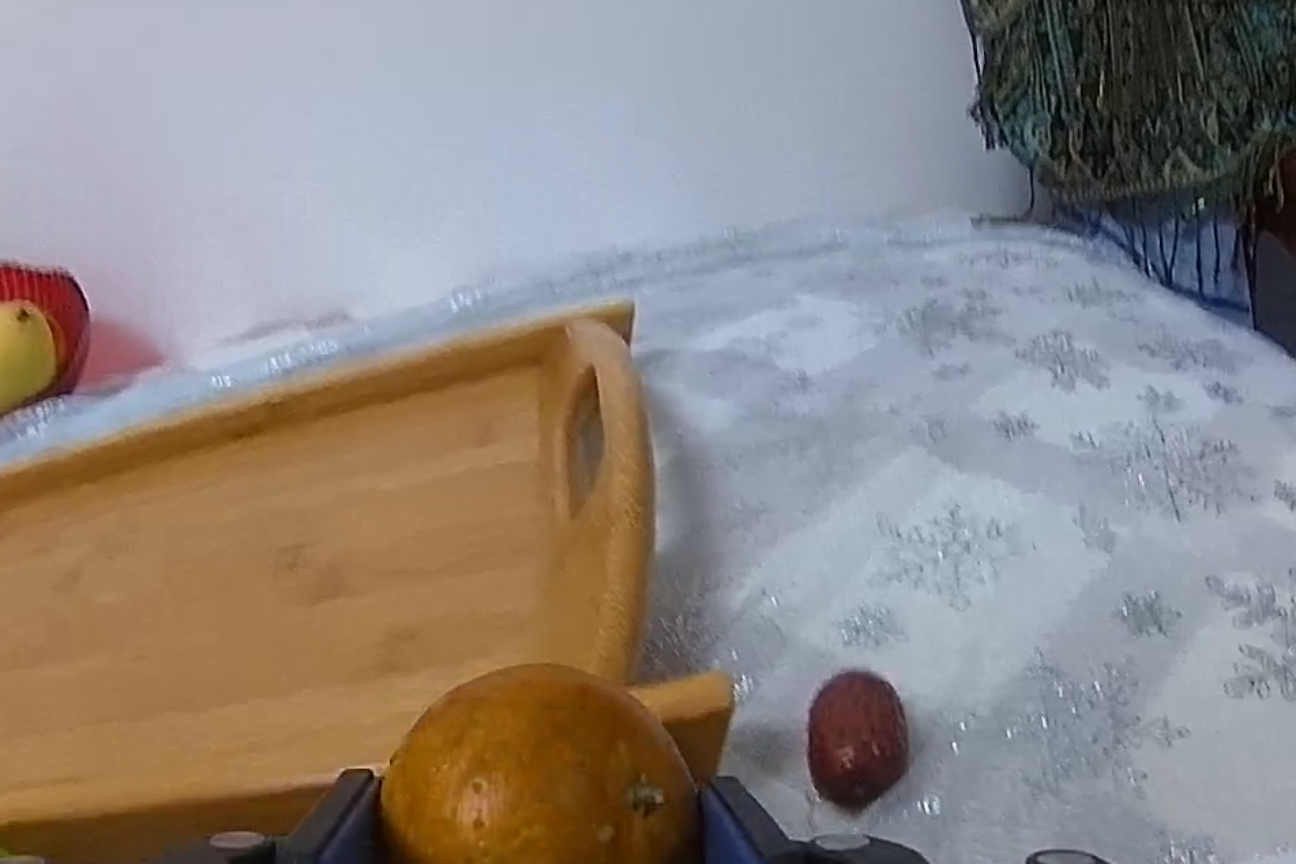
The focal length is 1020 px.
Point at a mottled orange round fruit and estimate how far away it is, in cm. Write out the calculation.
Pixel: (534, 800)
Edge pixels: (389, 849), (696, 810)
Apparent span = sqrt((696 - 389)**2 + (849 - 810)**2) = 309 px
Real span ~ 3.9 cm
Distance from the camera = focal length * real span / apparent span = 1020 * 3.9 / 309 = 12.9 cm
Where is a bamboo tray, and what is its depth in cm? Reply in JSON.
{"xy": [102, 653], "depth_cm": 30.1}
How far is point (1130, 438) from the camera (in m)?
0.288
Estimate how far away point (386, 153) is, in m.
0.727
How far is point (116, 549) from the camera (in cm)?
36.7
